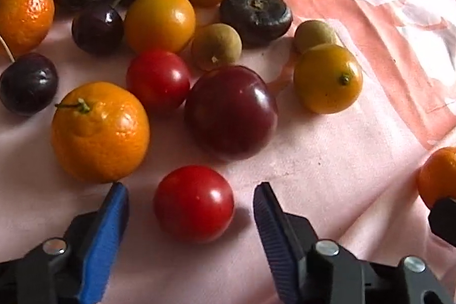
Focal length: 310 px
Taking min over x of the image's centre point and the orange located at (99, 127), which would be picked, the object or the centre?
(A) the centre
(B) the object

B

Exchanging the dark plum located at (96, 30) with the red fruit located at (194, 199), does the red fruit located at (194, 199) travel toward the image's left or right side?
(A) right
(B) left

B

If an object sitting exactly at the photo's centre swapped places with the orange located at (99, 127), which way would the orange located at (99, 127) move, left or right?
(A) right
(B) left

A

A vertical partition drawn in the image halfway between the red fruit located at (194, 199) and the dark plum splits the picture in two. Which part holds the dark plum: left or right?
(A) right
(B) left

B

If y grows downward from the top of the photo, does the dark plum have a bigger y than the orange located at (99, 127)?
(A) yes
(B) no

B

